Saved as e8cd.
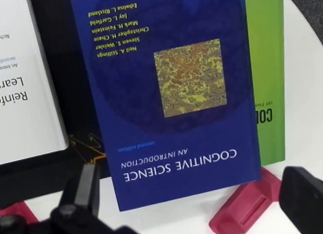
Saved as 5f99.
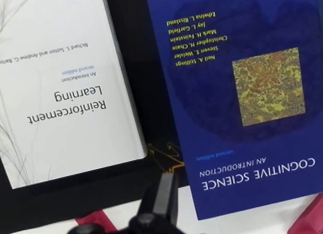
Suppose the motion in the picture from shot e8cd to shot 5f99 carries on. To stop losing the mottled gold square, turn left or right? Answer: right
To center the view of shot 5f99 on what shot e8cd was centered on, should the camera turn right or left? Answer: right
